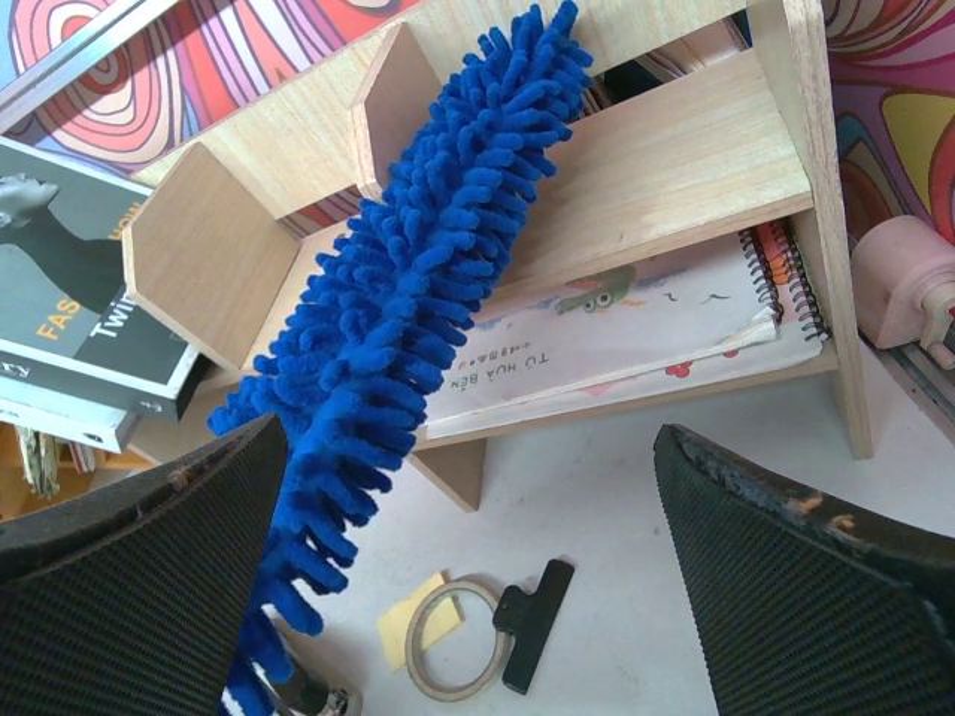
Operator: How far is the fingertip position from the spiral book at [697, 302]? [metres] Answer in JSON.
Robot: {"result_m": 0.30}
